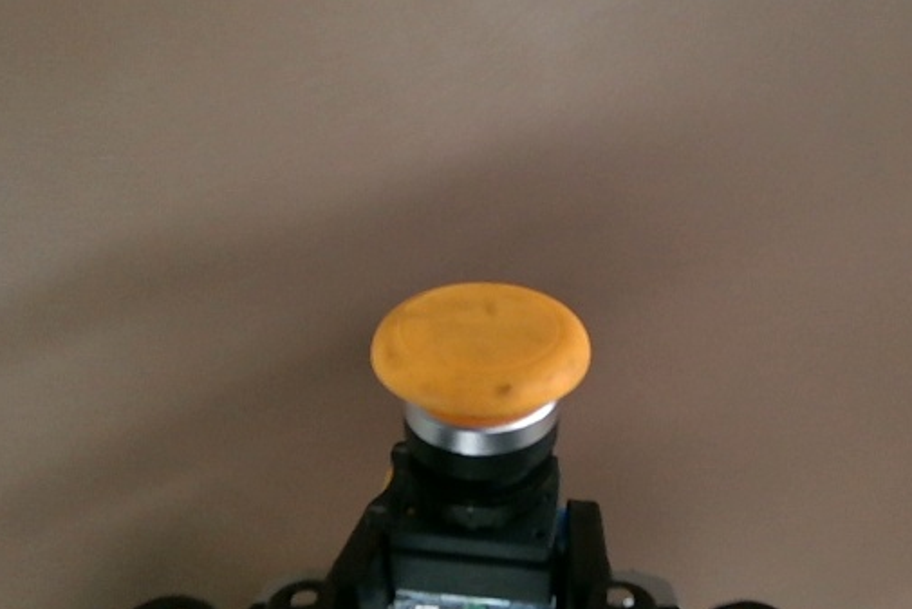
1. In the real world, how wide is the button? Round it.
I'd say 0.04 m.
